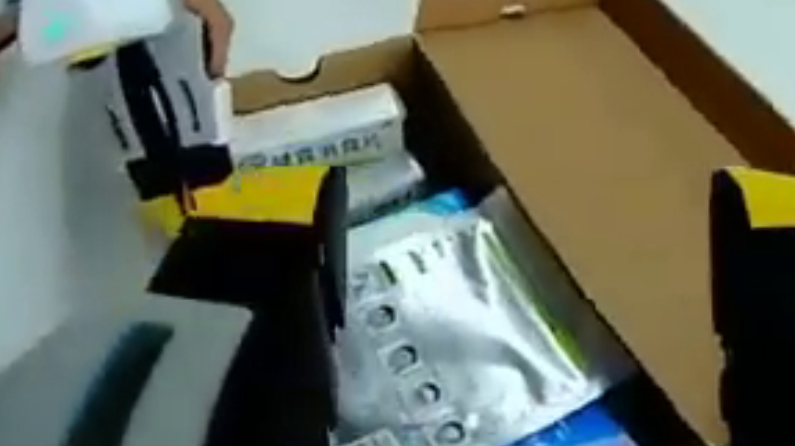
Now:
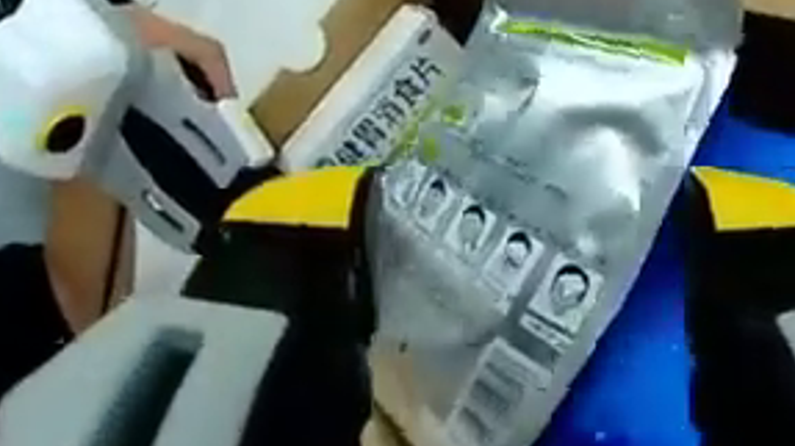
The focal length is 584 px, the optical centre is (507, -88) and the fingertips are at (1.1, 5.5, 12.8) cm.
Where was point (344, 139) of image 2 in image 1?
[287, 151]
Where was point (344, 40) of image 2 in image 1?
[329, 78]
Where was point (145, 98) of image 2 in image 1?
[159, 45]
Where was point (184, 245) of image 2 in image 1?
[119, 155]
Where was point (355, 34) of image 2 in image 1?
[339, 80]
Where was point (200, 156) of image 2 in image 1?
[180, 114]
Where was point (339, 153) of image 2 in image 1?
[276, 158]
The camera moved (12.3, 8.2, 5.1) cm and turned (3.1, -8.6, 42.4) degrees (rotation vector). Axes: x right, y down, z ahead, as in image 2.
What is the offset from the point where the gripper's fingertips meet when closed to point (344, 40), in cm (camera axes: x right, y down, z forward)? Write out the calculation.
Same point in image 1: (329, 78)
Lens distortion: small
Corrected for the turn = (329, 78) rotated by (-3.1, 8.6, -42.4) degrees = (579, 154)
Shift in x = 579 - 344 = 235 px
Pixels from centre = 579 - 507 = 72 px
Depth = (focal length · move right - pixels from centre · move ahead) / shift = (584 · 12.3 - 72 · 5.1) / 235 = (7183.2 - 367.2) / 235 = 6816 / 235 = 29.0 cm
Right of the camera ≈ -8.5 cm
Down from the camera ≈ 6.6 cm
Offset = (right, down, depth) - fingertips = (-8.5, 6.6, 29.0) - (1.1, 5.5, 12.8) = (-9.6, 1.1, 16.2) cm
If I closed now, would that point be between the fingertips? no
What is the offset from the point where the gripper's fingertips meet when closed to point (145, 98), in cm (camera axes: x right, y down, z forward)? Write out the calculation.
Same point in image 1: (159, 45)
Lens distortion: too large to triangulate
Estimated depth ≈ 20.9 cm
Right of the camera ≈ -15.8 cm
Down from the camera ≈ 8.1 cm
Offset = (right, down, depth) - fingertips = (-15.8, 8.1, 20.9) - (1.1, 5.5, 12.8) = (-16.9, 2.6, 8.1) cm
If I closed now, would that point be between the fingertips? no
